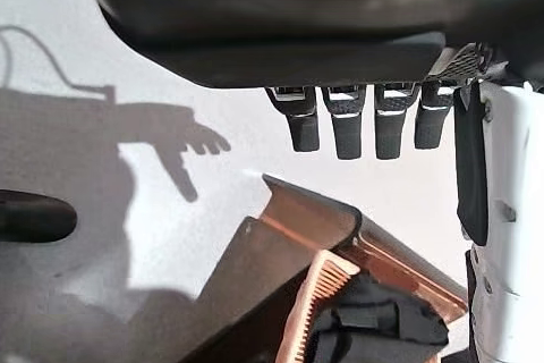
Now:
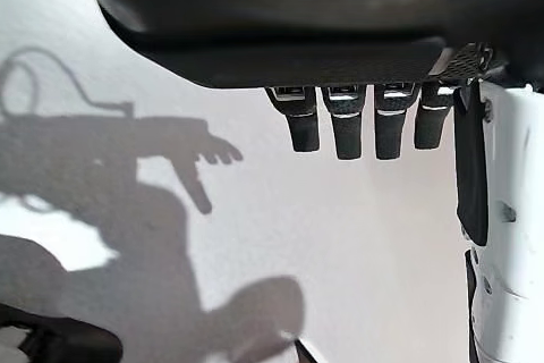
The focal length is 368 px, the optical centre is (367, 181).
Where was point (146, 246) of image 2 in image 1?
[55, 108]
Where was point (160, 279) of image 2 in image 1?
[87, 139]
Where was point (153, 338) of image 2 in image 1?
[107, 195]
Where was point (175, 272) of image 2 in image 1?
[100, 130]
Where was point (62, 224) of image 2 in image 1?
out of view
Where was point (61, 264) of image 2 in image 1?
out of view
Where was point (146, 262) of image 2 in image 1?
[63, 124]
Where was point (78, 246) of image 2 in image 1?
out of view
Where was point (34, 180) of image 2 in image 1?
out of view
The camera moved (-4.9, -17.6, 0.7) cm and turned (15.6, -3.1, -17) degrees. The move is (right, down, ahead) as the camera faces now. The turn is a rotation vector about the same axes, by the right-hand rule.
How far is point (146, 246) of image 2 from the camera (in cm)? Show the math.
Match in image 1: (55, 108)
Lens distortion: small
Without the rotation = (55, 108) rotated by (-15.6, 3.1, 17) degrees = (118, 131)
Parallax in y = 131 − 246 = -115 px
Pixels from centre = 131 − 181 = -50 px
Depth = (focal length × move down − pixels from centre × move ahead) / parallax = (368 × (-17.6) − (-50) × 0.7) / (-115) = (-6476.8 − (-35)) / (-115) = -6441.8 / (-115) = 56.0 cm
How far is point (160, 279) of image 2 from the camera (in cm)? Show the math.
Match in image 1: (87, 139)
Lens distortion: small
Without the rotation = (87, 139) rotated by (-15.6, 3.1, 17) degrees = (131, 165)
Parallax in y = 165 − 279 = -114 px
Pixels from centre = 165 − 181 = -16 px
Depth = (focal length × move down − pixels from centre × move ahead) / parallax = (368 × (-17.6) − (-16) × 0.7) / (-114) = (-6476.8 − (-11.2)) / (-114) = -6465.6 / (-114) = 56.7 cm
